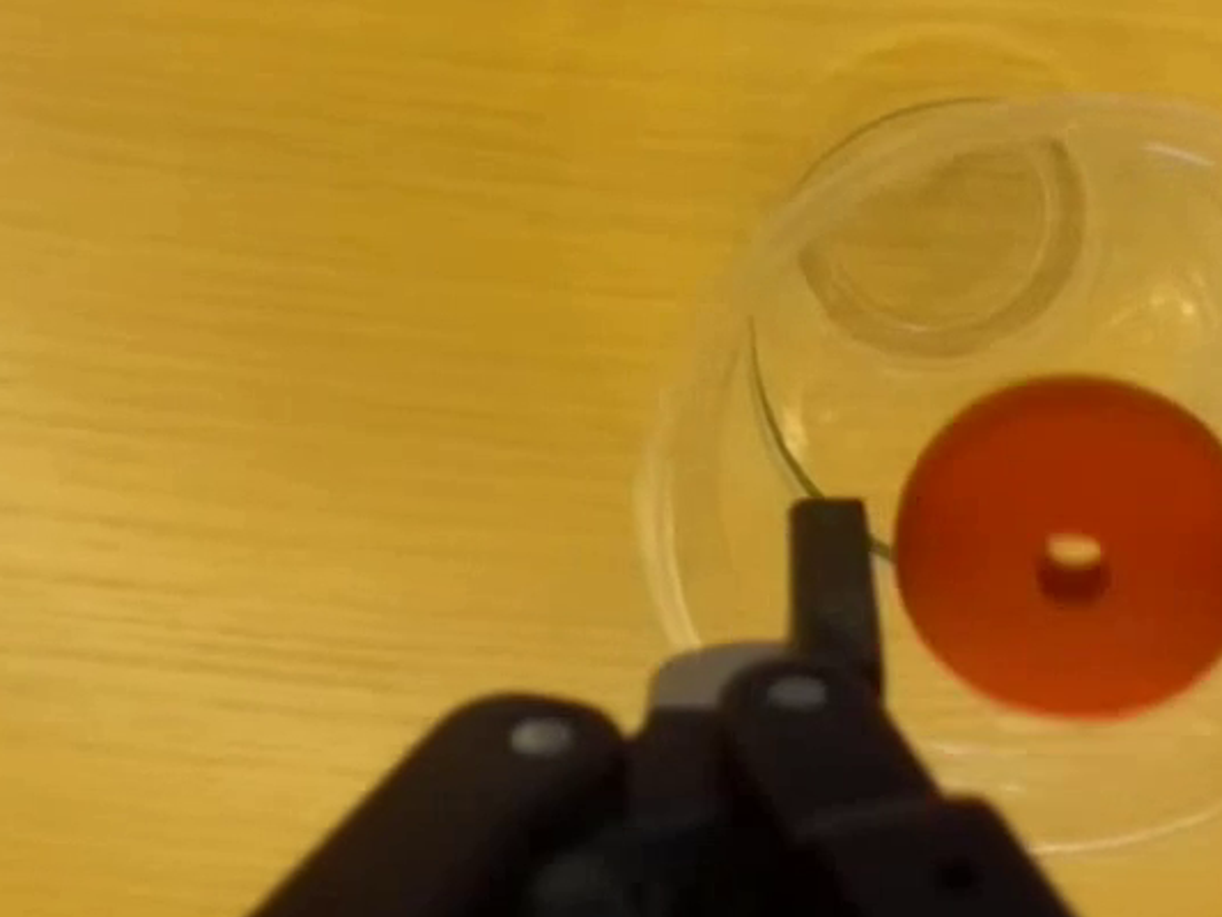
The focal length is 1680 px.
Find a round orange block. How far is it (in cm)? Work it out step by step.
Location: (1023, 653)
Edge pixels: (1078, 375), (1078, 718)
Span in the image = 718 - 375 = 343 px
Real span ≈ 3.6 cm
Distance = focal length × real span / span in the image = 1680 × 3.6 / 343 = 17.6 cm
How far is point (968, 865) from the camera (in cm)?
9.7
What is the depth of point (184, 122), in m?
0.278
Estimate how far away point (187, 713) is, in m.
0.322
